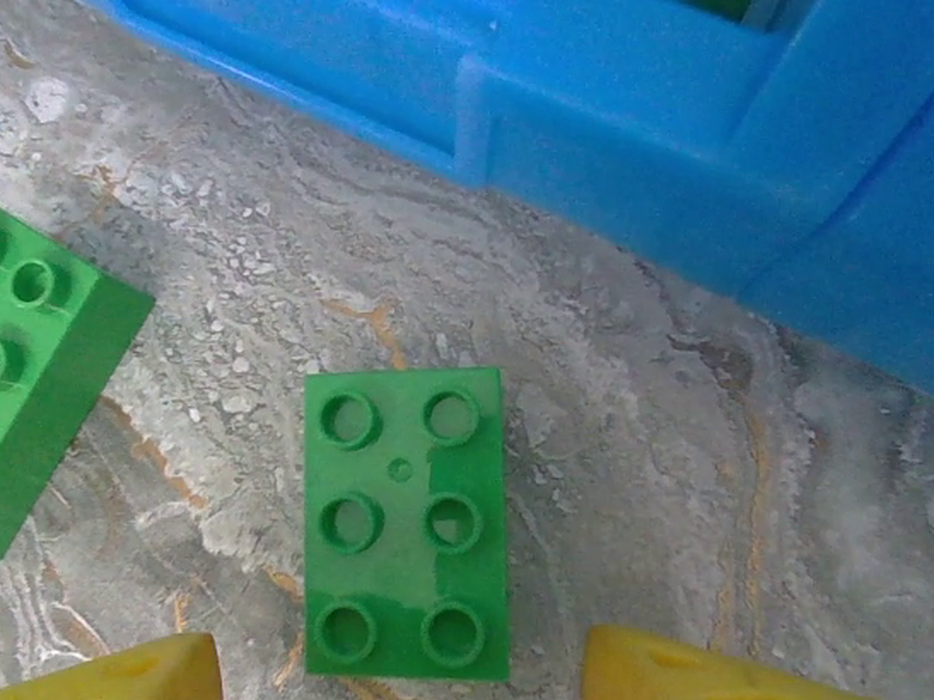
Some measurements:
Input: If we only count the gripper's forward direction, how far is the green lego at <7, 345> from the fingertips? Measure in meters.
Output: approximately 0.040 m
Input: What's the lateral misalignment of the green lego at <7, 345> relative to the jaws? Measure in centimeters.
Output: 6.9 cm left
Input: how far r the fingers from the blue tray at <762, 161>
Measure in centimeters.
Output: approximately 7.5 cm
